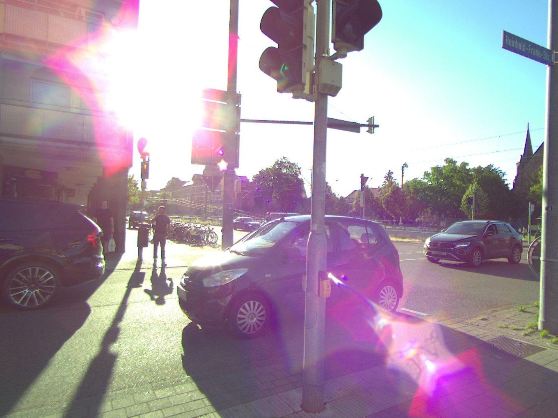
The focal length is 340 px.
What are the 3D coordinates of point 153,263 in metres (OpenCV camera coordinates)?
(-3.91, 1.65, 10.71)

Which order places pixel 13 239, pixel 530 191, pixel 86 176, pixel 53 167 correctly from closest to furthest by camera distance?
pixel 13 239
pixel 53 167
pixel 86 176
pixel 530 191

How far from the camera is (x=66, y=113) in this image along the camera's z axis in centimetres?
1089

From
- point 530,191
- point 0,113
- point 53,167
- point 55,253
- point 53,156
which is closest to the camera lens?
point 55,253

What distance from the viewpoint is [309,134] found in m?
2.59

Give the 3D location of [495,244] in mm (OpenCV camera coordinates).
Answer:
(7712, 1228, 12209)

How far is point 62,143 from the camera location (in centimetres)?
1088

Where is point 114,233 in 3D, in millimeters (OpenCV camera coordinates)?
(-2988, 434, 6237)

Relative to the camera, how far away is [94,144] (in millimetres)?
11245

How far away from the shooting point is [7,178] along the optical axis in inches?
527

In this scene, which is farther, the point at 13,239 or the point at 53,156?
the point at 53,156

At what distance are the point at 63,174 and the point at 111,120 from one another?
339 inches

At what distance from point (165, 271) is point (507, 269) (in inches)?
398

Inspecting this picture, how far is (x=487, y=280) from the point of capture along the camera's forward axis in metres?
8.53

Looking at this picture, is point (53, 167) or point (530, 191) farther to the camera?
point (530, 191)

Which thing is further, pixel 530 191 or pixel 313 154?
pixel 530 191

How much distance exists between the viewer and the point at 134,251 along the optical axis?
494 inches

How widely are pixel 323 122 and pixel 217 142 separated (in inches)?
516

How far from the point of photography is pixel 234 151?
15.5 meters

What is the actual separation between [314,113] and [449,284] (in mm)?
7008

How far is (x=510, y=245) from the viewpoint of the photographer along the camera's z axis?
42.2 ft

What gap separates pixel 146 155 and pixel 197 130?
3894 mm

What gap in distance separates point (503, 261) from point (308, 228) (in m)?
12.8
